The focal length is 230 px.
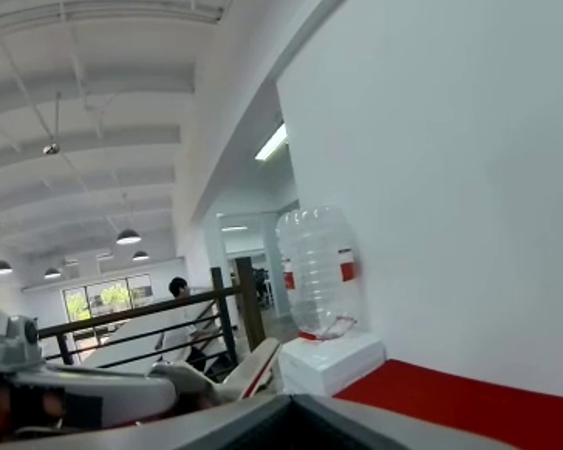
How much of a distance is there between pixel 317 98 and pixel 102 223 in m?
6.333

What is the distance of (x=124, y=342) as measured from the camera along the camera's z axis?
1.842 meters

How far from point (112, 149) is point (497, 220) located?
515.5cm

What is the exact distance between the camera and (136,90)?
2.745 meters

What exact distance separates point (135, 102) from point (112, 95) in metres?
0.573

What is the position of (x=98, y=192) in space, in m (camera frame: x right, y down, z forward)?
(-4.218, -0.938, 4.748)

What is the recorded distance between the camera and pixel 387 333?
69.4 cm

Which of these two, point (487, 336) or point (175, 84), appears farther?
point (175, 84)

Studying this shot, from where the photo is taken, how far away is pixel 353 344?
0.685 meters

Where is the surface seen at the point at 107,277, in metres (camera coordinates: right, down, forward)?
(-4.273, 1.093, 4.865)

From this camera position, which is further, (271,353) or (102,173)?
(102,173)

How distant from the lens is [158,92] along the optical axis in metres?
2.881

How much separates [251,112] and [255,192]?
11.921 ft

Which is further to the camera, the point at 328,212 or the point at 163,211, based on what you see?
the point at 163,211

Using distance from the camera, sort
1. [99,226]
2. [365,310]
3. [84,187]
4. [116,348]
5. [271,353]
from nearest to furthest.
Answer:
[271,353] → [365,310] → [116,348] → [84,187] → [99,226]

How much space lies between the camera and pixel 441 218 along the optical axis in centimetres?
55.0

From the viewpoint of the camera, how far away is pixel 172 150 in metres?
4.582

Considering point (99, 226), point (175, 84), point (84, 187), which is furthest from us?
point (99, 226)

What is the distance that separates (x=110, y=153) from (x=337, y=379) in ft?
16.906

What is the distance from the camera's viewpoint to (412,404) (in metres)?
0.419

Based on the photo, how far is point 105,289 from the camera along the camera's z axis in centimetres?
480.0

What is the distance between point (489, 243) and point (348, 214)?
0.481 m

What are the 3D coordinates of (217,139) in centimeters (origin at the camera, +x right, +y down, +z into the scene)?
(-58.4, -79.7, 214.2)
